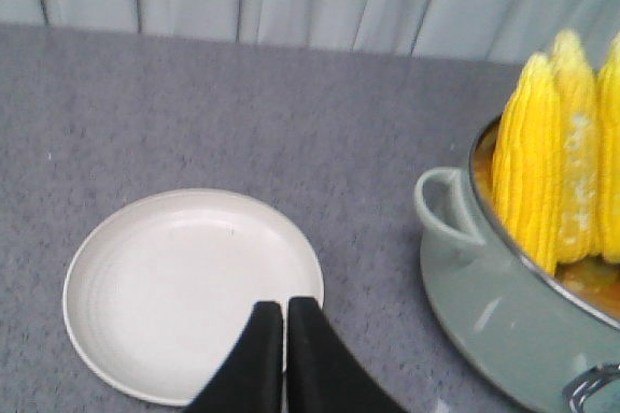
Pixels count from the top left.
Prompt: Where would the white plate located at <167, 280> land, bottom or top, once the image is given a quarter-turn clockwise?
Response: Top.

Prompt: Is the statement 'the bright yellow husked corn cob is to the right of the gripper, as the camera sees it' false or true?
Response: True.

